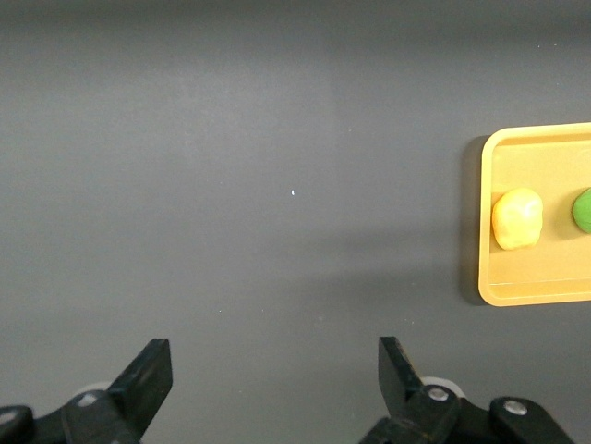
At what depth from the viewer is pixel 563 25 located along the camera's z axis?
49.7 cm

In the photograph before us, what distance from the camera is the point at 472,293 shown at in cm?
56.7

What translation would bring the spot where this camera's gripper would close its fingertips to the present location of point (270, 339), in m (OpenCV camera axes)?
(-0.035, 0.120, 0.414)

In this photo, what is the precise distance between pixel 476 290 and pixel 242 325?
0.38m

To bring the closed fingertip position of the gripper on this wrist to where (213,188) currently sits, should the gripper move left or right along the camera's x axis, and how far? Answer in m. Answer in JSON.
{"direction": "left", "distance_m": 0.116}

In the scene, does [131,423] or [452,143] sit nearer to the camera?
[131,423]

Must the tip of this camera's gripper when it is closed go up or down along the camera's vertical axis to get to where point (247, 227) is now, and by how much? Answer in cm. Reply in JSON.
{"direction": "up", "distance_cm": 6.1}

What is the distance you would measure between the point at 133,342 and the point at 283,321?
24.6cm

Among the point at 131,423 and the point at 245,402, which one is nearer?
the point at 131,423

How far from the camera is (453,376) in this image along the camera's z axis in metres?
0.59

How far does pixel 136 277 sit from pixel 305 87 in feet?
1.27

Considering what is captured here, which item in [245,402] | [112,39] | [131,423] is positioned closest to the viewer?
[131,423]

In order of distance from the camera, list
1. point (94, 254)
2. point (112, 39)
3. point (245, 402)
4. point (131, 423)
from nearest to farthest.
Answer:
point (131, 423) < point (112, 39) < point (94, 254) < point (245, 402)

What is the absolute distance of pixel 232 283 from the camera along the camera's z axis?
1.840ft

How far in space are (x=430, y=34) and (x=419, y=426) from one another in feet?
1.78

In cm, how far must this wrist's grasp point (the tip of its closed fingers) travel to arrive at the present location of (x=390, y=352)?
5.6

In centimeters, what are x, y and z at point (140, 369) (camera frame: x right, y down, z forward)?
(-5.5, 5.0, 12.4)

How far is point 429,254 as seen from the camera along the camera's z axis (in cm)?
55.5

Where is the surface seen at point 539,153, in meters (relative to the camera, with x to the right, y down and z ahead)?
(0.356, -0.107, 0.524)

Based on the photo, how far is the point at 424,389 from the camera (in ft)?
0.36

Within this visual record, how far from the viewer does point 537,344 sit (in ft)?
1.92

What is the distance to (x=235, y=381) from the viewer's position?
59.2 centimetres

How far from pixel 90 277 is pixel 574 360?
0.80 metres

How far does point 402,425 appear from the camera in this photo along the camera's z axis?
0.09 meters

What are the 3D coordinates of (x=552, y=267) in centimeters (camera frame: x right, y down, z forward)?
(39.9, 6.5, 55.6)

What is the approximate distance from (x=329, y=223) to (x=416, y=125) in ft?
0.63

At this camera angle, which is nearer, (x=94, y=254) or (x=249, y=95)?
(x=249, y=95)
